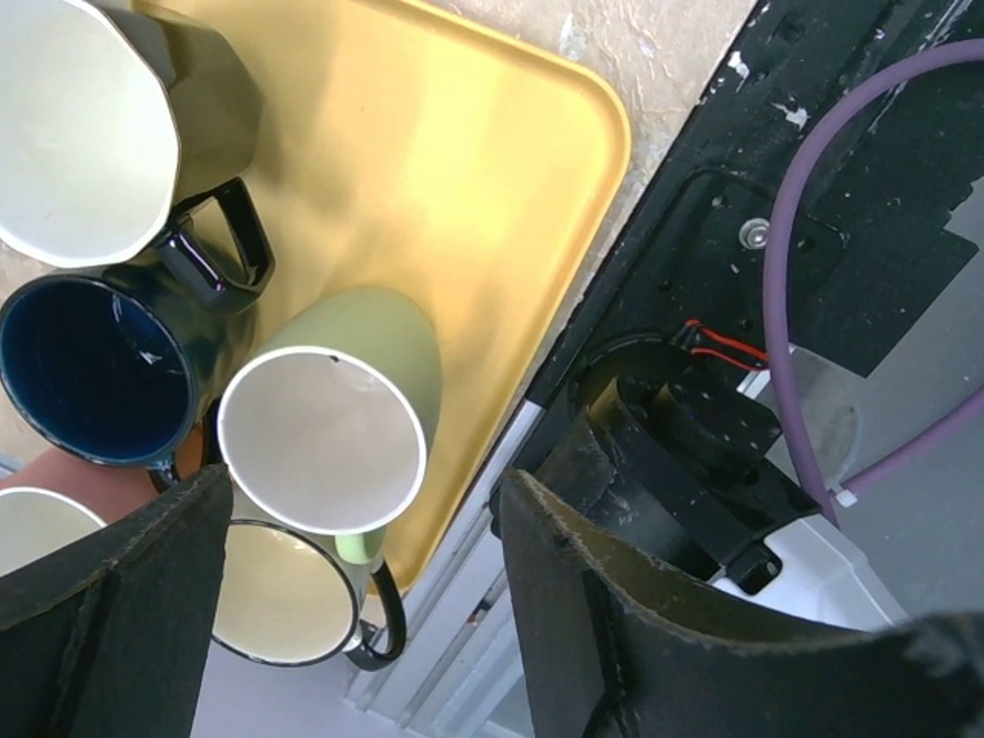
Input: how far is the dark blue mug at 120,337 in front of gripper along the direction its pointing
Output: Measured along the approach axis, the fingertips are short of the dark blue mug at 120,337 by 0.160 metres.
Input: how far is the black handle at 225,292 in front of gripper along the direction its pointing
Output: Measured along the approach axis, the fingertips are short of the black handle at 225,292 by 0.094 metres.
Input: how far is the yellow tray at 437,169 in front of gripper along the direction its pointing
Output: Measured along the approach axis, the fingertips are short of the yellow tray at 437,169 by 0.184 metres.
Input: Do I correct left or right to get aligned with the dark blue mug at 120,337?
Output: To bring the tool in line with the dark blue mug at 120,337, nudge it left.
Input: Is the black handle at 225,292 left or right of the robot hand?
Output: In the photo, the black handle at 225,292 is found to the left of the gripper.
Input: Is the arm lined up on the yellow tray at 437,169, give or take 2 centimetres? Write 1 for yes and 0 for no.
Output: 0
